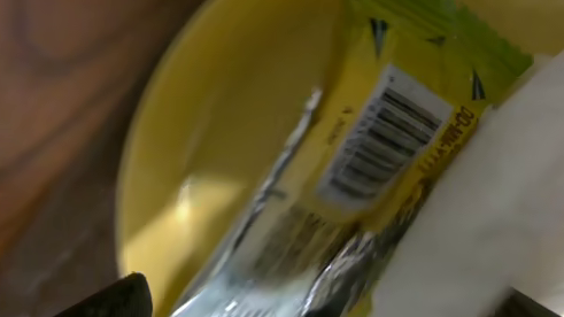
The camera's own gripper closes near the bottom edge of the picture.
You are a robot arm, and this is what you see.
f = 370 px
Is the white napkin near (553,186) left or right of the gripper, and by how much? A rough figure will do. Probably 0.05 m right.
What move in the plane at right angles to the fingers makes the tool tip face the green-and-yellow wrapper near (340,186) head-on? A rough figure will do. 0.01 m right and 0.03 m up should do it.
Say the depth of the green-and-yellow wrapper near (340,186). A rough figure will do. Roughly 0.09 m from the viewpoint.
Is moving up or moving down in the wrist cam view what aims the gripper at the white napkin near (553,186)? It's up.
